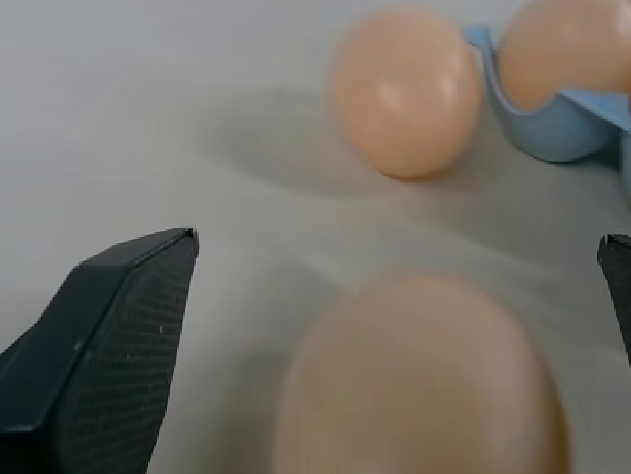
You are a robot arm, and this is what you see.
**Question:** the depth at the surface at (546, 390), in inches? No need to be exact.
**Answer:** 3 inches

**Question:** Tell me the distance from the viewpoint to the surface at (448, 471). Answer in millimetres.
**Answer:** 75 millimetres

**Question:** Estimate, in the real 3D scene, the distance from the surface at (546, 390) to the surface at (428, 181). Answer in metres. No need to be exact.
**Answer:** 0.09 metres

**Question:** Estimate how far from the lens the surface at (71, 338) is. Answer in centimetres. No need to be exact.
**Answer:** 7 centimetres

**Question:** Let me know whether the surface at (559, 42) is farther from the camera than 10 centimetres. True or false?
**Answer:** true

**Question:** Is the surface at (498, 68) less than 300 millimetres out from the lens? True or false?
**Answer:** true

